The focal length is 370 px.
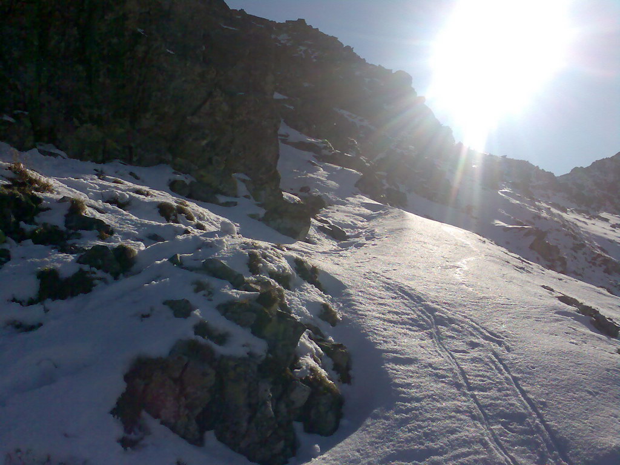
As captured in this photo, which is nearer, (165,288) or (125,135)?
(165,288)

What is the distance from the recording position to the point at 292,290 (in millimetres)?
11805

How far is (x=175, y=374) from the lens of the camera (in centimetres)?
714

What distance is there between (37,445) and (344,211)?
89.1 feet

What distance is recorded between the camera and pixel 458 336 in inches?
476

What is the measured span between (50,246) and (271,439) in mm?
7087

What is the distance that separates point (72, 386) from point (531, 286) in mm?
20801

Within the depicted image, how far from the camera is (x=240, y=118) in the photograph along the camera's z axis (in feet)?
83.1

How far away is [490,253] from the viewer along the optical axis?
2598 centimetres

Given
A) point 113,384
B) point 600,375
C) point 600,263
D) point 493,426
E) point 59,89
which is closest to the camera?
point 113,384

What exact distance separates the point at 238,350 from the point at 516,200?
216 feet

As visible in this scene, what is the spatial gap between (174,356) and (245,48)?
3201 centimetres

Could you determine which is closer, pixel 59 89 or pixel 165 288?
pixel 165 288

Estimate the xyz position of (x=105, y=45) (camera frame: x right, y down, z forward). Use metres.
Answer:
(-10.23, -9.38, 18.73)

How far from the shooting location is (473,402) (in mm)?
9273

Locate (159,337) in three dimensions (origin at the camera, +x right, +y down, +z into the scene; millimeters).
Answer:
(-3047, 2128, 7578)

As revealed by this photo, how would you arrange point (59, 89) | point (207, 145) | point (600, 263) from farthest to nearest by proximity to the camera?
1. point (600, 263)
2. point (207, 145)
3. point (59, 89)

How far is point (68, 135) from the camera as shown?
56.0 feet

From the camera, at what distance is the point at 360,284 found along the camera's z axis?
47.8 ft

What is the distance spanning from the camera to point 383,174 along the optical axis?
2079 inches

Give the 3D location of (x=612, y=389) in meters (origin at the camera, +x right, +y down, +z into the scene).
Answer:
(8.54, 4.42, 10.56)

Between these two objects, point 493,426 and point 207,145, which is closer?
point 493,426

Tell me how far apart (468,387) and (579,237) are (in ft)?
176
